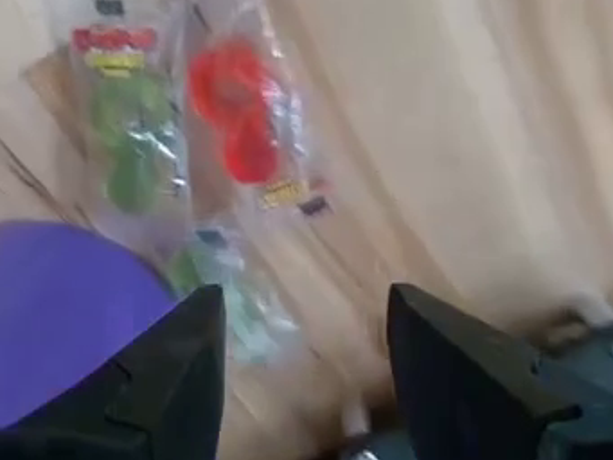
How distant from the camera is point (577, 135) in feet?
0.677

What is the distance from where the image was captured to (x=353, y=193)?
0.206 m

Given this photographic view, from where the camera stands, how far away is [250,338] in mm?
231

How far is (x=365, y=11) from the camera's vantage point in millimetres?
176

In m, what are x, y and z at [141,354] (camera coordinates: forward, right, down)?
(0.075, -0.022, 0.016)

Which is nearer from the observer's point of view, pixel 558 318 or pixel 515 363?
pixel 515 363

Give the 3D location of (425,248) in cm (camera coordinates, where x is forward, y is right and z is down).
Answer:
(22.1, 4.3, 0.7)

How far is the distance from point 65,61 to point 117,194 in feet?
0.153

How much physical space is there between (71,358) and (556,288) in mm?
184

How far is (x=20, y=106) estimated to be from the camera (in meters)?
0.175

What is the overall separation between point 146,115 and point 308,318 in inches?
3.95

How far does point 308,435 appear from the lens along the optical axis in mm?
262

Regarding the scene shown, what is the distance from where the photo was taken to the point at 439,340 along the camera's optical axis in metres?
0.083

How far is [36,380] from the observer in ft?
0.439

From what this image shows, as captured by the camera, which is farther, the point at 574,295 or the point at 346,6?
the point at 574,295

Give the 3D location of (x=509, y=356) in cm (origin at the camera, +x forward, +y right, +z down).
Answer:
(7.8, 2.6, 1.6)

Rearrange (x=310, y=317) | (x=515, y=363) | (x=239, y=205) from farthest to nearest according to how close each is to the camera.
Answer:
(x=310, y=317) → (x=239, y=205) → (x=515, y=363)

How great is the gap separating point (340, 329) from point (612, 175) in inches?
4.47

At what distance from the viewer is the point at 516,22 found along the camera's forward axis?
184mm

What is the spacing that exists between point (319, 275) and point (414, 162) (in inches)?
2.15

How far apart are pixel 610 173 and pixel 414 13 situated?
0.096 m

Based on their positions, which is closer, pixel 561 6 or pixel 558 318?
pixel 561 6

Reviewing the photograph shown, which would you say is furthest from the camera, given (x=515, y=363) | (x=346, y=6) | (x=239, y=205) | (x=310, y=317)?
(x=310, y=317)
